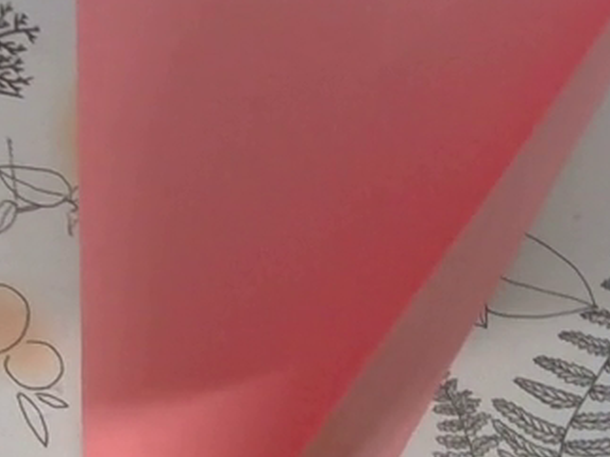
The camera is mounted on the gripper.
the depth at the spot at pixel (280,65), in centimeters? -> 11.0 cm.
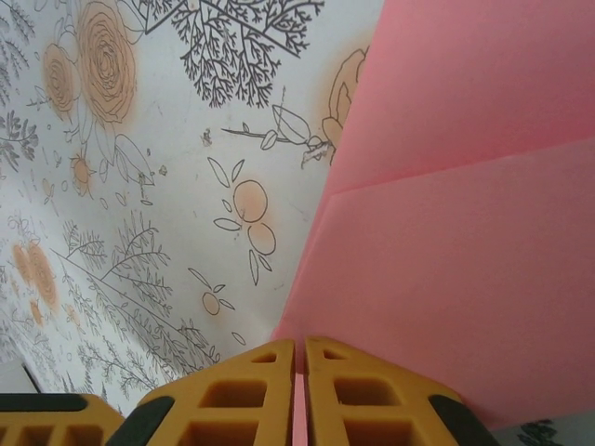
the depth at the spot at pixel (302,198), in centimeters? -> 8.4 cm.
